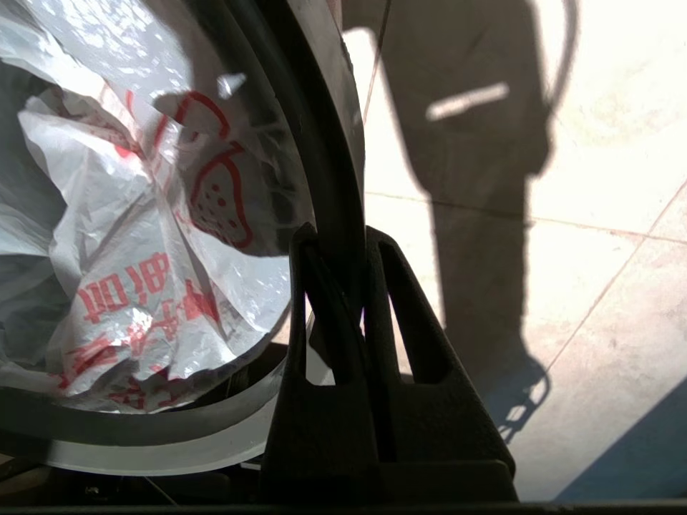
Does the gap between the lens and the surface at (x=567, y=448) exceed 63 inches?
nope
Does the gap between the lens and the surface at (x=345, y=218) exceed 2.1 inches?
yep
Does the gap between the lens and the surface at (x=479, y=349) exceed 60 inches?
nope
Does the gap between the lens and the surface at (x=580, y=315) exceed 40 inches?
nope
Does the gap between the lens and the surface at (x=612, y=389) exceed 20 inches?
yep
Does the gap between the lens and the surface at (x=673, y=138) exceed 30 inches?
nope
